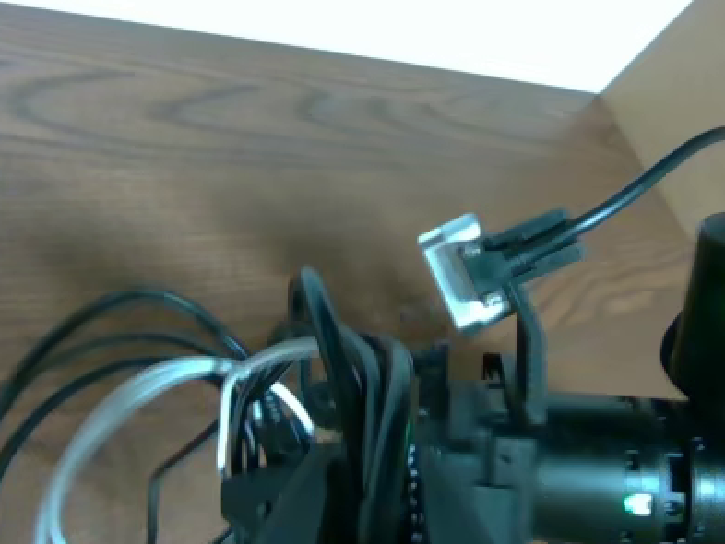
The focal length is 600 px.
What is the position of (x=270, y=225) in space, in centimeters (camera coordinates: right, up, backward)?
(-7.3, 3.7, -48.2)

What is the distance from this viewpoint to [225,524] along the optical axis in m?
0.351

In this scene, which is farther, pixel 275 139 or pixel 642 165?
pixel 642 165

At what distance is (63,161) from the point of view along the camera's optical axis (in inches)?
16.65

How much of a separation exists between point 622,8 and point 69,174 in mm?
689

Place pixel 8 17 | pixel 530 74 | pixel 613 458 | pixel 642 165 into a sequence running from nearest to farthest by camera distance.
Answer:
pixel 613 458 → pixel 8 17 → pixel 530 74 → pixel 642 165

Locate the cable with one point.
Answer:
(344, 353)

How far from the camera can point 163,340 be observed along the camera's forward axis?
0.392 meters

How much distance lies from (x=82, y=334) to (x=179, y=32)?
30.9 cm

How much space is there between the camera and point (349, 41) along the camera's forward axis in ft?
2.090

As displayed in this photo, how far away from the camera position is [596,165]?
803 millimetres

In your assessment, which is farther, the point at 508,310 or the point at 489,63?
the point at 489,63

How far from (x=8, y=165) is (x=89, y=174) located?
0.163ft

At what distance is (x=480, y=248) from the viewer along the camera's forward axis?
0.702 ft

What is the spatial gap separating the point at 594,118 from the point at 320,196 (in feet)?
1.757

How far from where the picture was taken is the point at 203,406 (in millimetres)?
383

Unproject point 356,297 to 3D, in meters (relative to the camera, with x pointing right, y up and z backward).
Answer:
(-0.004, -0.021, -0.488)

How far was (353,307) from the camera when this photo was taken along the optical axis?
1.575ft
